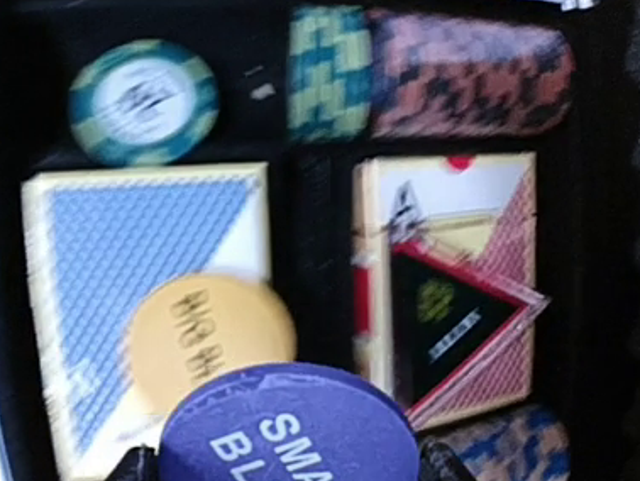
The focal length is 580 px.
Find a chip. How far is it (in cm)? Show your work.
Pixel: (143, 102)
Endpoints: (70, 102), (217, 102)
Span in pixels = 217 - 70 = 147 px
Real span ~ 4.2 cm
Distance = focal length * real span / span in pixels = 580 * 4.2 / 147 = 16.6 cm
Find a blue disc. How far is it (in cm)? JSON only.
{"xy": [290, 459], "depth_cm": 8.6}
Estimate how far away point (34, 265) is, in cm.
14.3
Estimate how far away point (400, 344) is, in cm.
17.0
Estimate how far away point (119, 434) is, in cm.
14.7
